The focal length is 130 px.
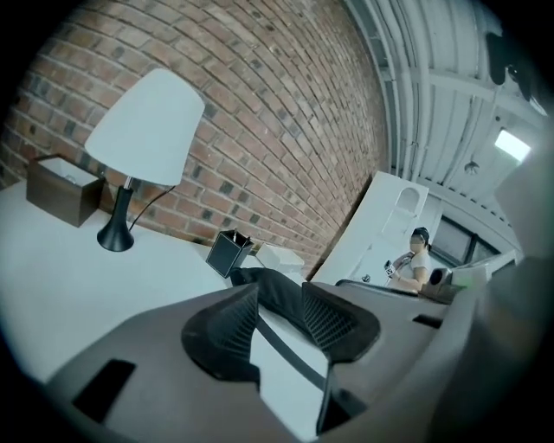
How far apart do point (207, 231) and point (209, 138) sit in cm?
32.4

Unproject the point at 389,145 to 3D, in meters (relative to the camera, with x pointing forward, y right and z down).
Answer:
(1.284, 1.484, -0.996)

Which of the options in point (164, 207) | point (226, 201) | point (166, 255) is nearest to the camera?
point (166, 255)

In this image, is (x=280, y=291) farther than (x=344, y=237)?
No

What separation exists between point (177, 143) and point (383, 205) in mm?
1433

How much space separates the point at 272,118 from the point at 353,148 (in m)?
0.709

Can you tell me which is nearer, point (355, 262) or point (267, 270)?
point (267, 270)

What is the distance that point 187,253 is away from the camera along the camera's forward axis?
36.0cm

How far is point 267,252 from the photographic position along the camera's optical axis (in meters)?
0.606

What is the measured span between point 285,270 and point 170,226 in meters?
0.514

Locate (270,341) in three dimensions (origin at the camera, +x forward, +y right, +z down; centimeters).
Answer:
(25.1, -1.7, 29.4)

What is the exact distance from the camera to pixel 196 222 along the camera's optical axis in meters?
0.426

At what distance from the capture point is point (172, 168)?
0.195 metres

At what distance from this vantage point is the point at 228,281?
1.209 feet

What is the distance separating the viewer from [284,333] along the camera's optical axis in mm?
292

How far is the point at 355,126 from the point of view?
2.333 feet

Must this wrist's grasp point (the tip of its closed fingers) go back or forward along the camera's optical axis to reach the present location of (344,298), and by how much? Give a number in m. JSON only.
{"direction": "back", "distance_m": 0.054}

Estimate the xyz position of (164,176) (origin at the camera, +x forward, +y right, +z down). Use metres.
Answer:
(0.180, -0.197, -0.076)

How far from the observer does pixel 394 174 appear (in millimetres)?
1642

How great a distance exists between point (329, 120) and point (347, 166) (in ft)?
1.297

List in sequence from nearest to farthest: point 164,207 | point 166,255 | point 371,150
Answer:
1. point 166,255
2. point 164,207
3. point 371,150

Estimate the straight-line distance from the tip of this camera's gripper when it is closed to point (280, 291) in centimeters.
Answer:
27.4

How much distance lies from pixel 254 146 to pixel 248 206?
0.761 feet

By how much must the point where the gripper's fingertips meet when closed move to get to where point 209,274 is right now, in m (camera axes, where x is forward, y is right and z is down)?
(0.235, -0.209, 0.107)

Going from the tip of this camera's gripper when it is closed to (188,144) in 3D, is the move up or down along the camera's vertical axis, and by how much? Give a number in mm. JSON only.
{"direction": "up", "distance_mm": 208}

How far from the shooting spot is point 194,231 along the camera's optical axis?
43.1cm

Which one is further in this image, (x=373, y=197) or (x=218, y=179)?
(x=373, y=197)
